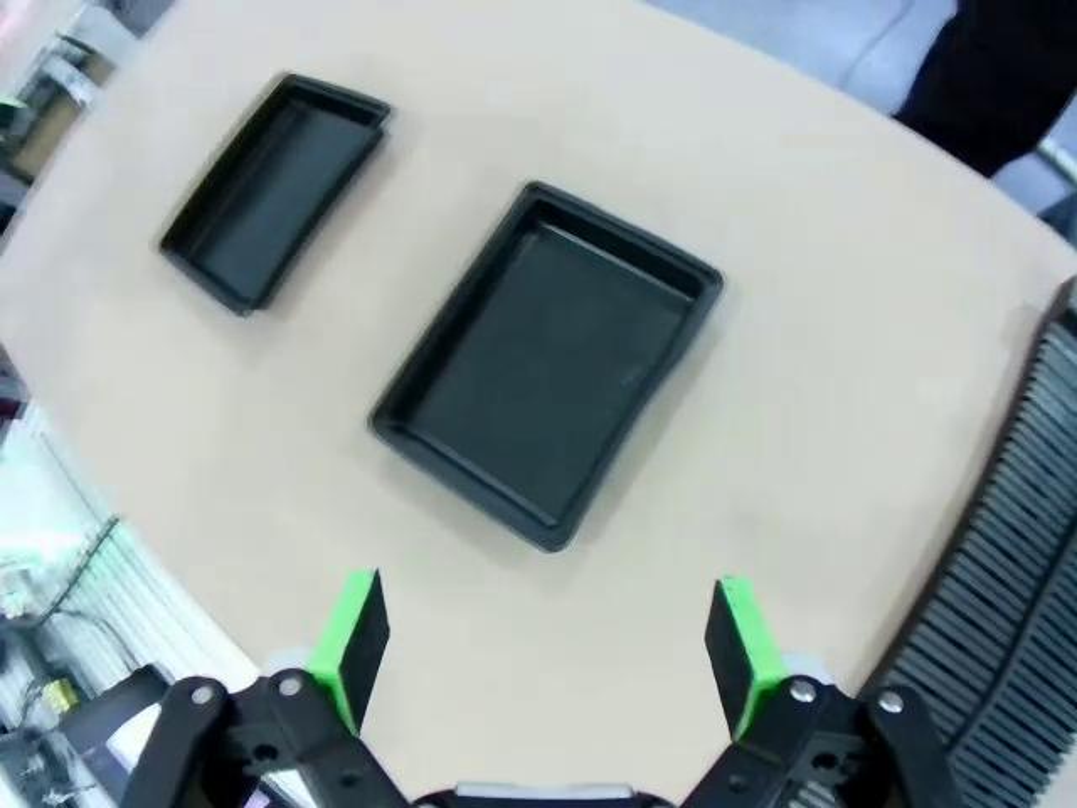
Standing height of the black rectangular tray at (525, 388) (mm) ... 28
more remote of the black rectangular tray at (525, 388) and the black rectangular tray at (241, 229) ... black rectangular tray at (241, 229)
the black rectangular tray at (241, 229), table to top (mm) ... 33
